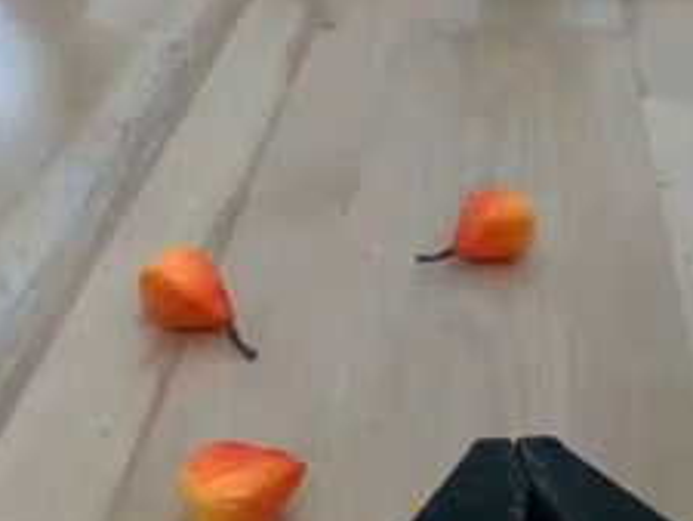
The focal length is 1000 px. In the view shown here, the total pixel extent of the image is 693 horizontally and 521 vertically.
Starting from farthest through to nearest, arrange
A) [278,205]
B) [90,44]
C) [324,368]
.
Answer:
[90,44]
[278,205]
[324,368]

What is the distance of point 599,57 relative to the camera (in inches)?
23.02

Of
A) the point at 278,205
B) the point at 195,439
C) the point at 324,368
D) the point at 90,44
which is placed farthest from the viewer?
the point at 90,44

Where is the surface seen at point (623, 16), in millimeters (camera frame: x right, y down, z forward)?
(179, -157, 639)

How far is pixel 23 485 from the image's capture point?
31.4 centimetres

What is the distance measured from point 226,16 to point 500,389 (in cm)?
35.0

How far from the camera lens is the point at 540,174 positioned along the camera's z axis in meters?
0.47

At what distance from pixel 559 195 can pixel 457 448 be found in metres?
0.17

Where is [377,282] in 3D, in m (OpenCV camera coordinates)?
(0.013, 0.009, 0.403)

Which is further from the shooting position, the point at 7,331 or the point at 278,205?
the point at 278,205

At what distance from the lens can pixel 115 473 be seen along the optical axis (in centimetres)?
31.9

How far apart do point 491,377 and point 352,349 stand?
0.171 ft

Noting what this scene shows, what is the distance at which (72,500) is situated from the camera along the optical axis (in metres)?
0.31

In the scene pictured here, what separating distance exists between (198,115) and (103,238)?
11.4 cm

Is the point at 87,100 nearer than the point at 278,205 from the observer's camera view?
No

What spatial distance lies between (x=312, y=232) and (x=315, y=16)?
23.6 centimetres

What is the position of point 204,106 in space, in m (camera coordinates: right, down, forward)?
(-0.071, -0.078, 0.519)

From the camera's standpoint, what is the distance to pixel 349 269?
0.41 meters

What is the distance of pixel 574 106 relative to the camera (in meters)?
0.53

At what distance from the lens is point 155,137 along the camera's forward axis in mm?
494

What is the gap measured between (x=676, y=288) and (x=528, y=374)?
8.8cm

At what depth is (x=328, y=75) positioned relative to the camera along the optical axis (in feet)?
1.82

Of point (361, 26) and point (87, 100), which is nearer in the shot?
point (87, 100)
